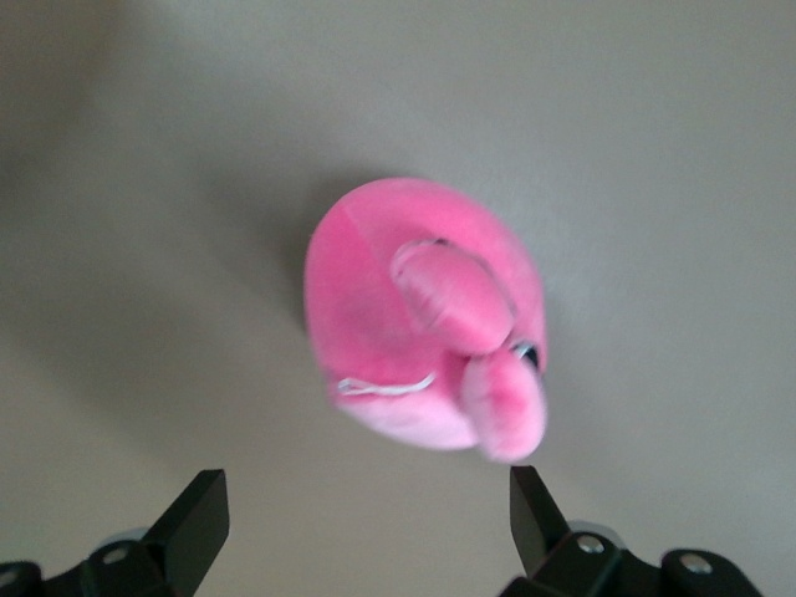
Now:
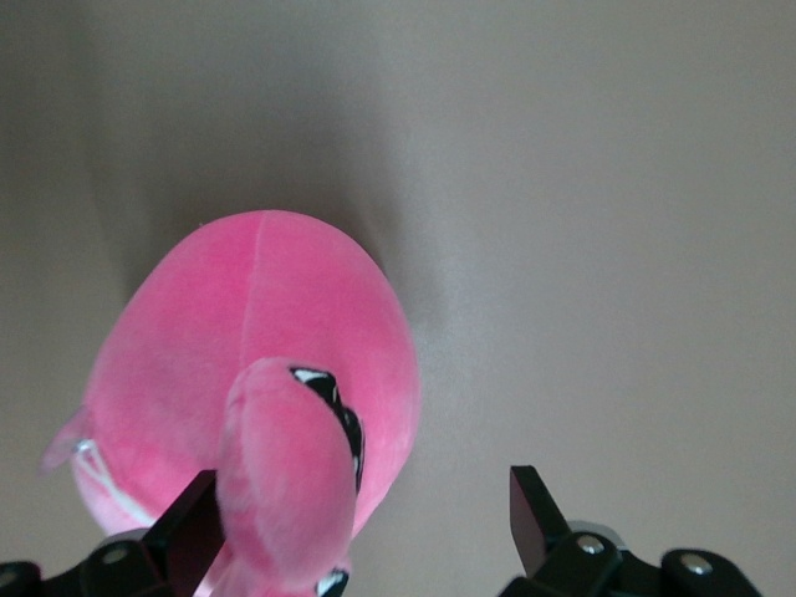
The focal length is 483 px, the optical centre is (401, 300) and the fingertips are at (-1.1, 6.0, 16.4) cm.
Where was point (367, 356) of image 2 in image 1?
[460, 226]
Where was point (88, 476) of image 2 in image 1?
[358, 395]
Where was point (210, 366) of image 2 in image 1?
[376, 289]
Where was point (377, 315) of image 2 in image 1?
[448, 200]
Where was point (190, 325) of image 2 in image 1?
[350, 280]
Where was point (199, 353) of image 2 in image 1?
[365, 288]
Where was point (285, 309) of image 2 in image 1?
[393, 232]
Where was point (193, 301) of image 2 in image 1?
[341, 269]
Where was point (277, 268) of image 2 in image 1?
[372, 217]
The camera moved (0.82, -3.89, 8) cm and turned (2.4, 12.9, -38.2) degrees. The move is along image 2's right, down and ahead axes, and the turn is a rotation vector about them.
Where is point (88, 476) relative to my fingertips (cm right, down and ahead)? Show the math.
Same point in image 1: (358, 395)
Lens distortion: small
With the camera's turn undone = (358, 395) rotated by (-2.4, -12.9, 38.2) degrees = (190, 334)
Shift in y = 334 − 476 = -142 px
Pixels from centre = 334 − 300 = 34 px
Depth = (focal length × move down − pixels from centre × move ahead) / shift = (483 × (-3.89) − 34 × 8) / (-142) = (-1878.87 − 272) / (-142) = -2150.87 / (-142) = 15.1 cm
Right of the camera ≈ -9.9 cm
Down from the camera ≈ 5.6 cm
Offset = (right, down, depth) − fingertips = (-9.9, 5.6, 15.1) − (-1.1, 6.0, 16.4) = (-8.8, -0.4, -1.3) cm
Between the fingers? no
